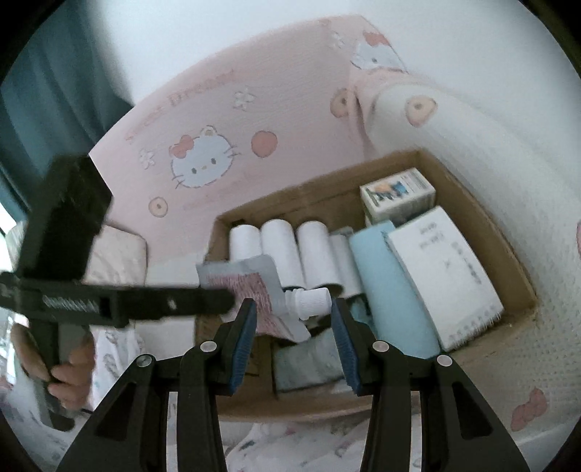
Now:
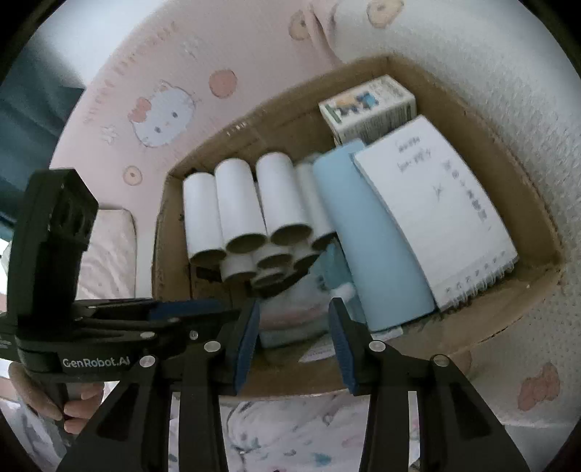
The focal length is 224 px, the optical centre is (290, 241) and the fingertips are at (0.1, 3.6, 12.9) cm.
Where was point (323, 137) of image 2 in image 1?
[356, 213]
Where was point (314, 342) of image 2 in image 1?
[329, 386]
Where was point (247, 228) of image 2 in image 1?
[289, 281]
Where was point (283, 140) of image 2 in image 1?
[324, 211]
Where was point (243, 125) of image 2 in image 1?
[296, 194]
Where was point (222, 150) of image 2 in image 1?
[272, 210]
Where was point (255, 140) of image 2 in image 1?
[302, 208]
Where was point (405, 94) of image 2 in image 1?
[428, 187]
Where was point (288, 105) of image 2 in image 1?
[335, 183]
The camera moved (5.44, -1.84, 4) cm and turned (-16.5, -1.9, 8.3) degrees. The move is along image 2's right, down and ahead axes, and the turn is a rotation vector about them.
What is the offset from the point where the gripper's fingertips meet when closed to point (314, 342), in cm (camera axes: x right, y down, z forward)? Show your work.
Same point in image 1: (329, 386)
Lens distortion: too large to triangulate
Estimated depth ~ 19.6 cm
Right of the camera ~ 2.3 cm
Down from the camera ~ 9.6 cm
Offset = (right, down, depth) - fingertips = (2.3, 9.6, 19.6) - (0.1, 3.6, 12.9) = (2.2, 6.0, 6.7) cm
Between the fingers? no
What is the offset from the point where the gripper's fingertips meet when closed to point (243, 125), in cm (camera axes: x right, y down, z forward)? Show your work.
Same point in image 1: (296, 194)
Lens distortion: too large to triangulate
Estimated depth ~ 21.7 cm
Right of the camera ~ -5.0 cm
Down from the camera ~ -12.6 cm
Offset = (right, down, depth) - fingertips = (-5.0, -12.6, 21.7) - (0.1, 3.6, 12.9) = (-5.1, -16.2, 8.8) cm
Between the fingers? no
